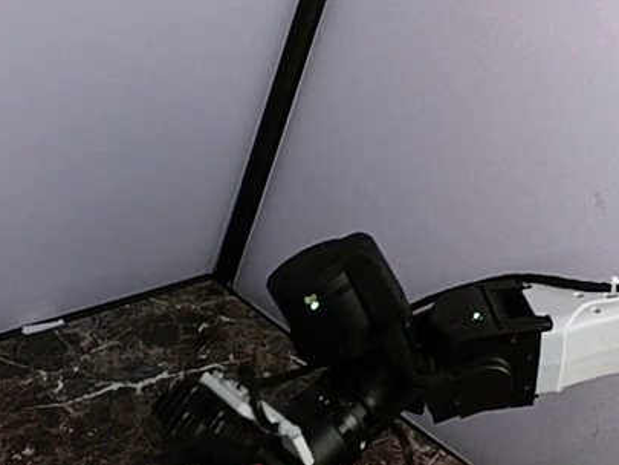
In this picture, how far from the camera is pixel column 511, row 248? Report lengths in centimeters. Use a full sentence.
Along the camera's viewing axis, pixel column 511, row 248 is 68.0 centimeters out.

In this picture, how far from the camera is pixel column 29, row 425? Report lengths in centimeters. Use a full sentence.
Along the camera's viewing axis, pixel column 29, row 425 is 47.3 centimeters out.

In this picture, how far from the camera is pixel column 612, row 20? Report lengths in centimeters. Use a full sentence.
Along the camera's viewing axis, pixel column 612, row 20 is 55.6 centimeters out.

In this picture, how far from the camera is pixel column 494, row 416? Report lengths in centimeters. Use a full sentence.
Along the camera's viewing axis, pixel column 494, row 416 is 72.5 centimeters out.

In this picture, how far from the camera is pixel column 181, row 138? Report lengths in centimeters. Use a full sentence.
Along the camera's viewing axis, pixel column 181, row 138 is 72.4 centimeters out.

In this picture, how far from the camera is pixel column 152, row 187? Report lengths in centimeters. Use a full sentence.
Along the camera's viewing axis, pixel column 152, row 187 is 72.3 centimeters out.

From where this photo was taken, how far away is pixel column 462, row 448? Report lengths in centimeters. Use a full sentence.
Seen from the camera, pixel column 462, row 448 lies at a depth of 75.3 centimeters.

how far is it pixel column 152, row 187 to pixel column 29, row 425
Report lengths in centimeters. Use a full sentence.
Measured in 3D, the distance from pixel column 152, row 187 to pixel column 29, row 425 is 37.5 centimeters.

